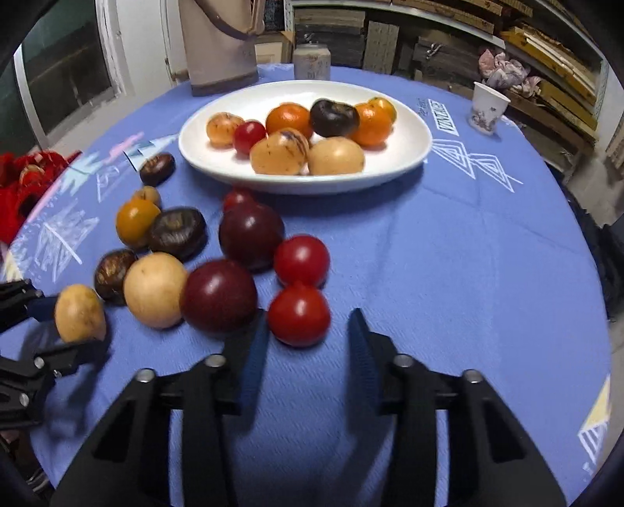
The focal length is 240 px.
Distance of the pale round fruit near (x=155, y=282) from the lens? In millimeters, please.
106

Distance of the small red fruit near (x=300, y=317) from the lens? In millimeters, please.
105

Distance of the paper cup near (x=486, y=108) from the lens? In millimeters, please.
257

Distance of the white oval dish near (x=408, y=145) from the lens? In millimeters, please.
206

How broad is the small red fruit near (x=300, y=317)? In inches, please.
1.1

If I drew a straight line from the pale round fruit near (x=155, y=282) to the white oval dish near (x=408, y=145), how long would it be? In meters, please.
0.240

